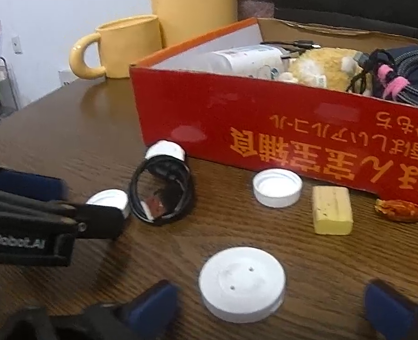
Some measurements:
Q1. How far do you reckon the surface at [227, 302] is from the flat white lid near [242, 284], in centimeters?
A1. 1.2

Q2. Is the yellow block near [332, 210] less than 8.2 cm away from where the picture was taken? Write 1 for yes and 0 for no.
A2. 0

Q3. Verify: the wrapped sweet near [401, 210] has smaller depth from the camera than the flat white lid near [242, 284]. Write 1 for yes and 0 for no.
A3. 0

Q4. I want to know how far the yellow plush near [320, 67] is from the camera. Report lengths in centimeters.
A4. 25.5

